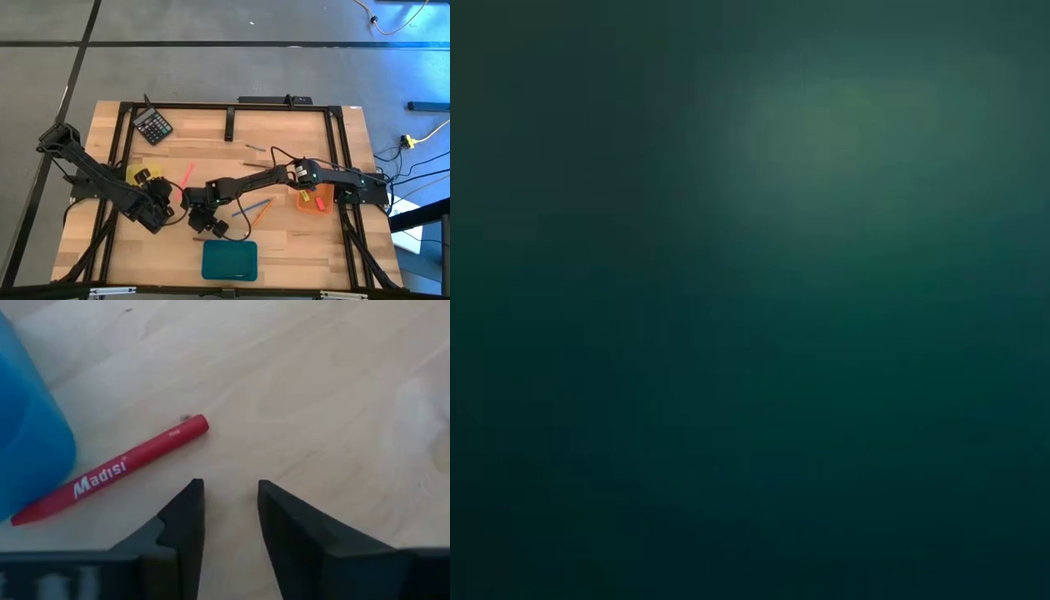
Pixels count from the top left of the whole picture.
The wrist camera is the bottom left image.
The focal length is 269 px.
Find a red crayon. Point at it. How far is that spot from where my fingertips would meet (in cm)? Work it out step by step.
Where the fingertips would meet: at (234, 493), depth ≈ 10.9 cm
Red crayon: at (113, 470), depth ≈ 11.5 cm
Forward = object depth − fingertip depth = 11.5 − 10.9 = 0.6 cm
Right of the fingertips ≈ -5.1 cm
Down from the fingertips ≈ -0.9 cm
Total distance = √(forward² + right² + down²) = √(0.6² + (-5.1)² + (-0.9)²) = 5.2 cm
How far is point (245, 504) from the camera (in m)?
0.12
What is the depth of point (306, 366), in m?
0.14
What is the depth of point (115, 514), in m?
0.12
